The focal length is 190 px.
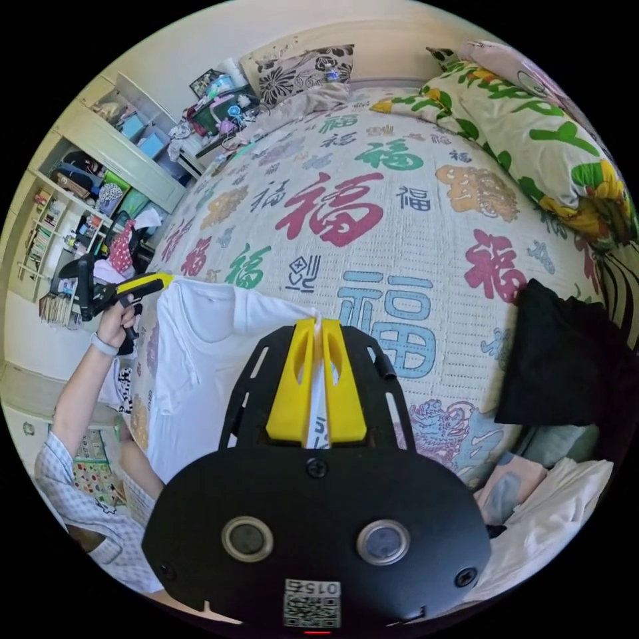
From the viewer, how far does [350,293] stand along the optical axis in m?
0.234

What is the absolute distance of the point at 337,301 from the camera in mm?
237

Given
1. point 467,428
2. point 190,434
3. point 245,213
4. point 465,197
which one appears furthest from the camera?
point 245,213

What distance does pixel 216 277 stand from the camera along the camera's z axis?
0.337 m

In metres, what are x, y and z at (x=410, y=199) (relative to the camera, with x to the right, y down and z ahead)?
(0.143, -0.202, 0.241)

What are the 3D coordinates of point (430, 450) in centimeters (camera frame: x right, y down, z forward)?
(12.3, 14.0, 16.1)

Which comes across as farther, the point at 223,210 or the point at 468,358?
the point at 223,210

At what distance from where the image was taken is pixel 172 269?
43.2cm

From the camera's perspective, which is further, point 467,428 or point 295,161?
point 295,161

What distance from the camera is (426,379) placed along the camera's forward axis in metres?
0.183

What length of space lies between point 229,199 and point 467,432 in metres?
0.703

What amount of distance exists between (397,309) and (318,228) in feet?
0.585

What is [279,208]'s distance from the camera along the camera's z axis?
32.7 centimetres

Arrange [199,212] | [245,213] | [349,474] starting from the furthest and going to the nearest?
[199,212] > [245,213] > [349,474]

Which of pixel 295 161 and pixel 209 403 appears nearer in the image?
pixel 209 403

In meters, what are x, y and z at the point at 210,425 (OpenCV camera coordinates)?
(-0.195, 0.176, 0.267)

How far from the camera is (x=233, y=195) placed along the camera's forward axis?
42.7 cm

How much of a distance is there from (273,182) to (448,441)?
23.22 inches

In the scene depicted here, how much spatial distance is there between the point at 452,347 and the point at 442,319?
33 millimetres

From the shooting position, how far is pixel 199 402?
0.926 ft

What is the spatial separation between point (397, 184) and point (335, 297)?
23.7 centimetres

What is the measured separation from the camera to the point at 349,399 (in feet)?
0.230

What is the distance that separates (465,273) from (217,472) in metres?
0.287
